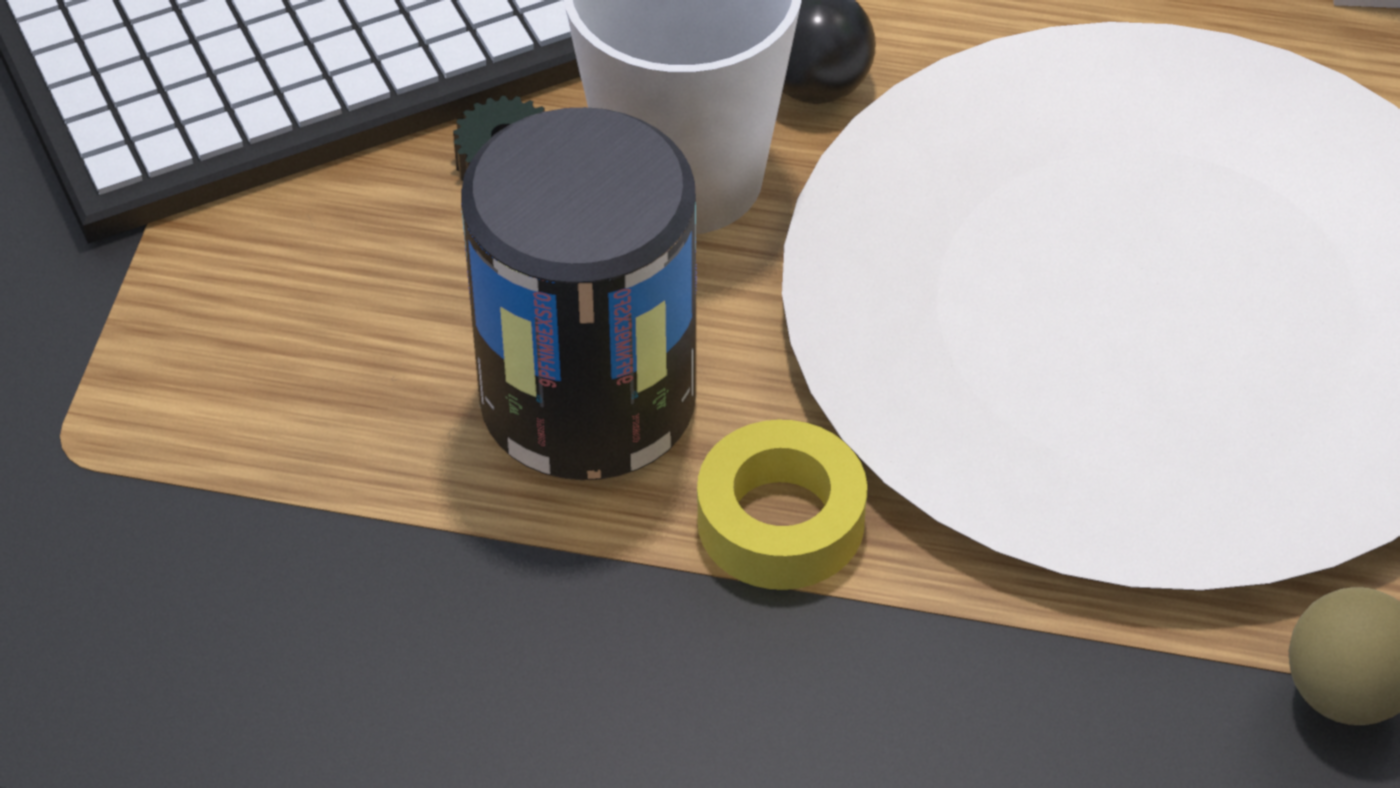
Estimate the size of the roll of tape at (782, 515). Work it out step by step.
Actual size ~ 5.9 cm
Endpoints: (782, 420), (782, 589)
Size in the image = 589 - 420 = 169 px
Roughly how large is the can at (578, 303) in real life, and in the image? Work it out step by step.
Actual size ~ 12.6 cm
Endpoints: (577, 107), (580, 479)
Size in the image = sqrt((580 - 577)**2 + (479 - 107)**2) = 372 px
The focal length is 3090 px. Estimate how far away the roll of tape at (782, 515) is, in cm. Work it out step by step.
Distance = focal length * actual size / size in the image = 3090 * 5.9 / 169 = 107.9 cm
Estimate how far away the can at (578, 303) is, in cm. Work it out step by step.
Distance = focal length * actual size / size in the image = 3090 * 12.6 / 372 = 104.7 cm
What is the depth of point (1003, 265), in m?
1.088
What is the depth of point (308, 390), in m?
1.058
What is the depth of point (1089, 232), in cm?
109.7
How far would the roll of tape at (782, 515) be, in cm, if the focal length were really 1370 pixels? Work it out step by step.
Distance = focal length * actual size / size in the image = 1370 * 5.9 / 169 = 47.8 cm
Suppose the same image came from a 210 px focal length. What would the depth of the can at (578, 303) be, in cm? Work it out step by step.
Distance = focal length * actual size / size in the image = 210 * 12.6 / 372 = 7.1 cm
